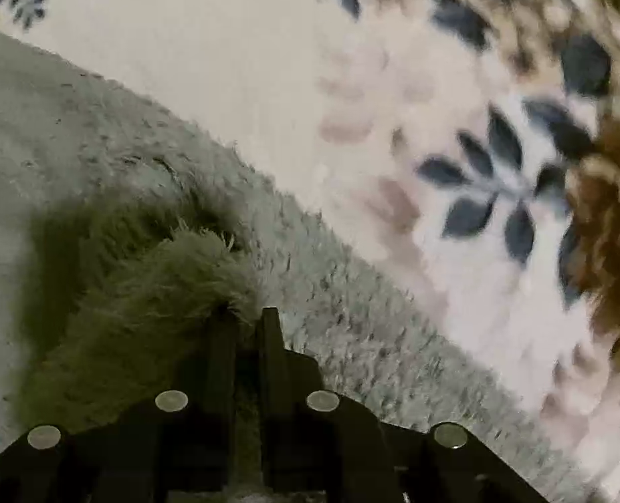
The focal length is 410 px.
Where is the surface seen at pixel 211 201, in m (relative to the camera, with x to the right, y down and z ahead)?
(-0.036, -0.018, 0.147)

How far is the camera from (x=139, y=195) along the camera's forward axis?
0.142 meters

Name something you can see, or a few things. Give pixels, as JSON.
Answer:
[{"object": "pants", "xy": [154, 282]}]

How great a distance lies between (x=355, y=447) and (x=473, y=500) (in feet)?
0.073

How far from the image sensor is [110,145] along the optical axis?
14.5cm

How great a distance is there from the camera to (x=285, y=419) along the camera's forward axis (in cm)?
7.3

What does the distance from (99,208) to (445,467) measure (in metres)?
0.140

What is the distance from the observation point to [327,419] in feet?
0.232

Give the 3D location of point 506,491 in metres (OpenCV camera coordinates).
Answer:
(0.034, 0.039, 0.054)

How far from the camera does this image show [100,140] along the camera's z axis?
5.68 inches

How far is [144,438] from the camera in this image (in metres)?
0.062

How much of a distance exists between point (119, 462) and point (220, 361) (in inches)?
1.53

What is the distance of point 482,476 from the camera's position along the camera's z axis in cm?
5.7

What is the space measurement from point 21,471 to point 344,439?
54mm

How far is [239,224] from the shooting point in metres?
0.148
